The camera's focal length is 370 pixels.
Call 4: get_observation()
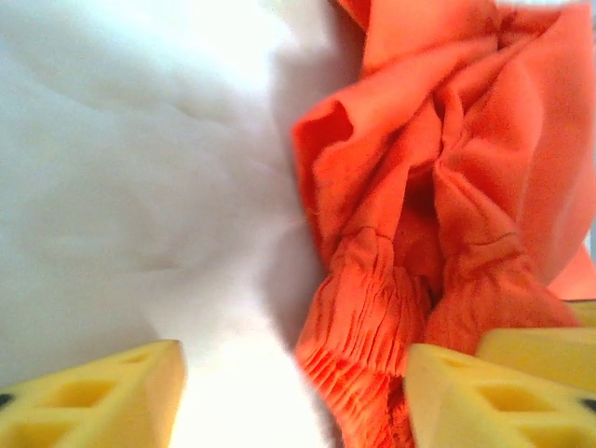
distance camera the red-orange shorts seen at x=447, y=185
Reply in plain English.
Along the camera's viewing axis, the red-orange shorts seen at x=447, y=185 are 12.6 centimetres out.
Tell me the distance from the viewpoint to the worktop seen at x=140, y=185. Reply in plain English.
The z-distance from the camera to the worktop seen at x=140, y=185 is 9.6 centimetres.
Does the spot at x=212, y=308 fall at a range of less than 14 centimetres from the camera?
Yep.
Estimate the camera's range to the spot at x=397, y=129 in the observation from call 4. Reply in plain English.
The spot at x=397, y=129 in the observation from call 4 appears at a camera distance of 13.5 centimetres.
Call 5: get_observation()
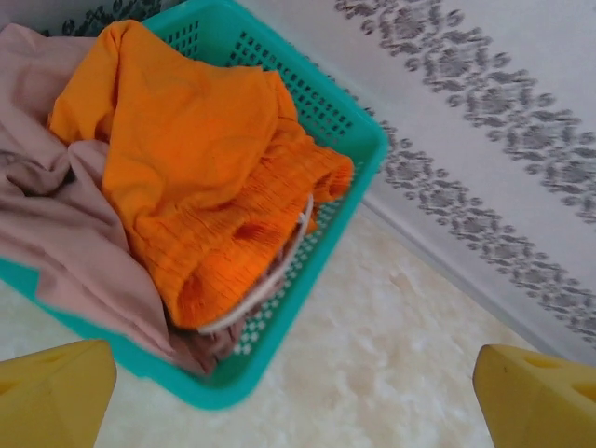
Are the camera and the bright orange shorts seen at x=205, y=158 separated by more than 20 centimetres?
Yep.
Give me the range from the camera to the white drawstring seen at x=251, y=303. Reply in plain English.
The image puts the white drawstring seen at x=251, y=303 at a depth of 26.9 centimetres.
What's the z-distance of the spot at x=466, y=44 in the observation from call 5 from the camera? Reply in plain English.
Relative to the camera, the spot at x=466, y=44 in the observation from call 5 sits at a depth of 34.6 centimetres.
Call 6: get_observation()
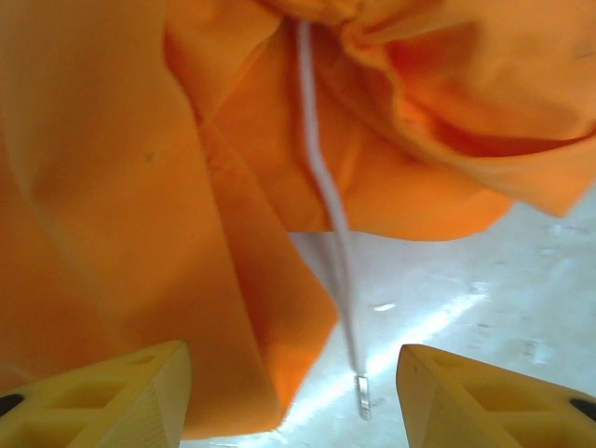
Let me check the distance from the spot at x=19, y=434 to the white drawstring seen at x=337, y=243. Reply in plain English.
The spot at x=19, y=434 and the white drawstring seen at x=337, y=243 sit about 11.3 centimetres from each other.
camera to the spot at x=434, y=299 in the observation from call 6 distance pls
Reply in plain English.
The scene depth at the spot at x=434, y=299 in the observation from call 6 is 16.2 centimetres.
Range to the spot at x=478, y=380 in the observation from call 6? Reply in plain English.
Along the camera's viewing axis, the spot at x=478, y=380 in the observation from call 6 is 7.2 centimetres out.
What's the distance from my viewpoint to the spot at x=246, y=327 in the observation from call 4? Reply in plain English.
The estimated depth of the spot at x=246, y=327 in the observation from call 4 from the camera is 11.7 centimetres.
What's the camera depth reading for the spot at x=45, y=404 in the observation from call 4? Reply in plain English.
The camera sees the spot at x=45, y=404 in the observation from call 4 at a depth of 6.4 centimetres.
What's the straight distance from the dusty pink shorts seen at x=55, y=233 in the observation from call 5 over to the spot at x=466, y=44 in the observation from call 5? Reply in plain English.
The Euclidean distance from the dusty pink shorts seen at x=55, y=233 in the observation from call 5 to the spot at x=466, y=44 in the observation from call 5 measures 37.6 centimetres.
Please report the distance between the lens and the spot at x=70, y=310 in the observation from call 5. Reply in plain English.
Judging by eye, the spot at x=70, y=310 in the observation from call 5 is 19.8 centimetres from the camera.
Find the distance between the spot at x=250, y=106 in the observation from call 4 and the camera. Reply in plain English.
From the lens, the spot at x=250, y=106 in the observation from call 4 is about 12.0 centimetres away.
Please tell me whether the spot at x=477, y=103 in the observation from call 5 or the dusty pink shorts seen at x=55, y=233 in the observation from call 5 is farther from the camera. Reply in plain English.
Comparing the dusty pink shorts seen at x=55, y=233 in the observation from call 5 and the spot at x=477, y=103 in the observation from call 5, the more distant object is the spot at x=477, y=103 in the observation from call 5.
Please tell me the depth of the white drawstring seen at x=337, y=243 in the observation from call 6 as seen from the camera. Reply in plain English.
Looking through the camera, the white drawstring seen at x=337, y=243 in the observation from call 6 is about 14.8 centimetres away.
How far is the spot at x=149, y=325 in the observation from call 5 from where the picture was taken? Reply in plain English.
Looking through the camera, the spot at x=149, y=325 in the observation from call 5 is about 21.9 centimetres away.
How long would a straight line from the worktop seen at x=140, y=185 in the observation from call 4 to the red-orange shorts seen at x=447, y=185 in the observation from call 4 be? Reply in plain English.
A string stretched from the worktop seen at x=140, y=185 in the observation from call 4 to the red-orange shorts seen at x=447, y=185 in the observation from call 4 would measure 9.8 centimetres.
